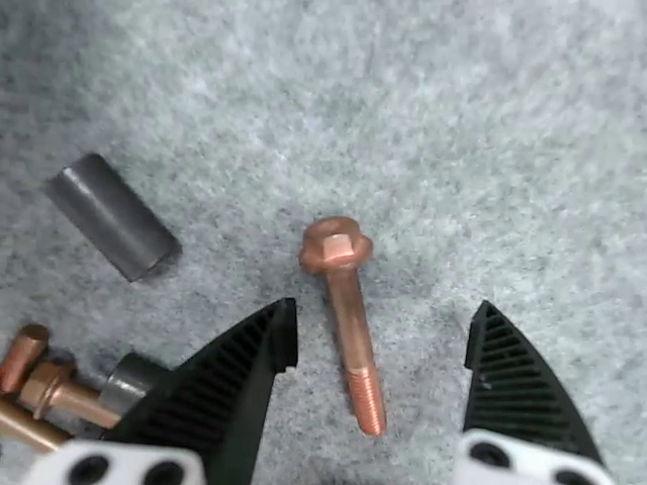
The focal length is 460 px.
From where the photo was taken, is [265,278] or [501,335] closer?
[501,335]

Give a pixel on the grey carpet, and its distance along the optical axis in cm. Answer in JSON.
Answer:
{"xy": [485, 121], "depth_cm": 11.6}

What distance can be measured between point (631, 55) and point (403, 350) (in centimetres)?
9.6

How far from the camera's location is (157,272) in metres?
0.141

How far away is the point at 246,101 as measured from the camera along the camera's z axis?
4.73 inches

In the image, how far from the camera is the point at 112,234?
12.1 cm

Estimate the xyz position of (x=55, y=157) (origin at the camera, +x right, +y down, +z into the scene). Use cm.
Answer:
(-7.2, -2.2, 13.1)

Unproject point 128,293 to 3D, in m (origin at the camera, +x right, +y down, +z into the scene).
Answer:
(-0.057, 0.018, 0.145)

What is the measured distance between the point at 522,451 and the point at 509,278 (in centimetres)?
6.8

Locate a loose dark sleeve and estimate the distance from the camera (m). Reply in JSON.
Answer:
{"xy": [112, 216], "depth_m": 0.120}

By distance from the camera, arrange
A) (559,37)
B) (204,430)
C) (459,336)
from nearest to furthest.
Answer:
(204,430)
(559,37)
(459,336)

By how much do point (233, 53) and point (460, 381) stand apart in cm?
11.3

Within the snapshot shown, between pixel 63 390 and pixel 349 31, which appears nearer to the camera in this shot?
pixel 349 31

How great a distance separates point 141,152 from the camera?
0.128 m

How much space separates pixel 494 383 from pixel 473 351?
0.014 meters

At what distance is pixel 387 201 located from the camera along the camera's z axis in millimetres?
126

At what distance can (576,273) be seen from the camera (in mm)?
125

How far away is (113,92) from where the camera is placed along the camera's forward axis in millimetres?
122

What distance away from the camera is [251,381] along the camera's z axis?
9.8cm
